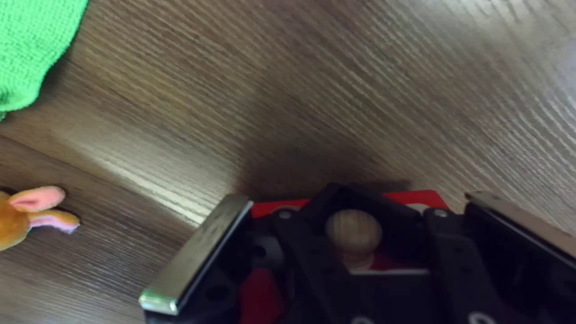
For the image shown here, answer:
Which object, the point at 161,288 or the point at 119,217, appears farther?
the point at 119,217

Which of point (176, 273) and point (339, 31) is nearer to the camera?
point (176, 273)

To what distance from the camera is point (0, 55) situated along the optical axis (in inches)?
5.85

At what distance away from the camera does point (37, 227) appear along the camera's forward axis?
20.5 cm

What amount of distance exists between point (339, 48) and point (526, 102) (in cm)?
10.9

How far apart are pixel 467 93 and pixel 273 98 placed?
103 millimetres

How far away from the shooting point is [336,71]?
0.168 metres

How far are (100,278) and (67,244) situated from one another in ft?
0.113

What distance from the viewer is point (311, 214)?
0.432ft

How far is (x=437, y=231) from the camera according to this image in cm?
11.3

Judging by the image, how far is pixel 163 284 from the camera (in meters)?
0.088

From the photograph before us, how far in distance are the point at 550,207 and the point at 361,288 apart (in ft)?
0.675

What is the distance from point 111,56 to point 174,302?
0.423ft

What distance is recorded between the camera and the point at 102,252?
0.715ft

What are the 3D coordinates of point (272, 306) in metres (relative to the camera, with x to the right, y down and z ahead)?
(-0.006, 0.049, 0.114)

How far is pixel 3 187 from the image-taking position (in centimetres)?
19.0

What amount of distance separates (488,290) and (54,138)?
0.205 m

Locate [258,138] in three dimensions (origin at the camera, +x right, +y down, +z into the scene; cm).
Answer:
(-1.7, -1.4, 18.3)

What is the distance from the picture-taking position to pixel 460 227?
0.117m

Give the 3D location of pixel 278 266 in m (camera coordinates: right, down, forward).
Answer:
(-0.004, 0.039, 0.125)

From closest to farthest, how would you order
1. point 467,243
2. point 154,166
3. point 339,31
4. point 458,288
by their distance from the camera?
1. point 458,288
2. point 467,243
3. point 339,31
4. point 154,166

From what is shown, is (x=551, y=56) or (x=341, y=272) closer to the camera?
(x=341, y=272)

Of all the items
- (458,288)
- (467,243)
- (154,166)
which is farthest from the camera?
(154,166)
